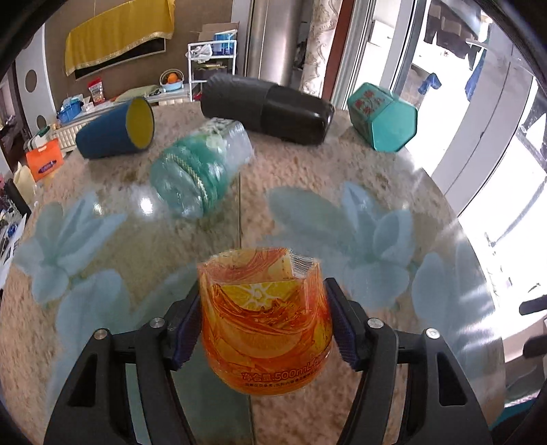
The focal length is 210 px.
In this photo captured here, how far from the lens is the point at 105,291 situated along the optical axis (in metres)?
0.124

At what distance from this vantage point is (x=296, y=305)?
0.240 ft

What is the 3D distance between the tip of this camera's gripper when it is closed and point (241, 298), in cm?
6.0

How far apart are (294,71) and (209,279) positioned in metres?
1.648

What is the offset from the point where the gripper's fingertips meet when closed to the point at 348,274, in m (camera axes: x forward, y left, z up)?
(0.029, -0.064, -0.003)

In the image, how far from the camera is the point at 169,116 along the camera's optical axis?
11.99 inches

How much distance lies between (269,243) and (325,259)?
0.048 m

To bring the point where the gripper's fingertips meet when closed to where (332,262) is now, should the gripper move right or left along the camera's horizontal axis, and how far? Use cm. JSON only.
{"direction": "right", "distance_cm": 5.1}

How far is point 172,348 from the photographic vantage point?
6.2 centimetres

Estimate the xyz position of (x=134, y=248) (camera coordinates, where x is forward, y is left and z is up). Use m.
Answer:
(0.152, 0.115, -0.018)

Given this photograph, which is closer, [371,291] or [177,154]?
[177,154]

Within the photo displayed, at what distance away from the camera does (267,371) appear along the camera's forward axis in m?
0.067

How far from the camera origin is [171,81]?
48.08 inches

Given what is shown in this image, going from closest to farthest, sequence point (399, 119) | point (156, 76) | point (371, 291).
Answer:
point (371, 291) < point (399, 119) < point (156, 76)

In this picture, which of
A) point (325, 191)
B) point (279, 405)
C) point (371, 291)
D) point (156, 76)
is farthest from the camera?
point (156, 76)

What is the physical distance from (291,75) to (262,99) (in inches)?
55.74

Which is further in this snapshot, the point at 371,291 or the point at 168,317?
the point at 371,291

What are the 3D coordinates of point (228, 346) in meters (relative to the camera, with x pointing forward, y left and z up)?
(0.070, 0.016, -0.046)

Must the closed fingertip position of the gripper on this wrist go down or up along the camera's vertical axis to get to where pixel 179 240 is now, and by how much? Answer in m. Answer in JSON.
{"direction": "up", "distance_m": 0.024}

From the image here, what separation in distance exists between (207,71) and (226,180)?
140.4 centimetres

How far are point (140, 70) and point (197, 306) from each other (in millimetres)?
2113

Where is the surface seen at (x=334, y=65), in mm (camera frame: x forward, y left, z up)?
(1055, -442, 1095)

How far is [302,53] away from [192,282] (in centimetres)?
174.4

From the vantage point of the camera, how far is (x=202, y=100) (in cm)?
23.8

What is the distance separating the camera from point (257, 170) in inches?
8.83

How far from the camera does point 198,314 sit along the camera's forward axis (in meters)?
0.086

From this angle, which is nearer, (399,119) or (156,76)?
(399,119)
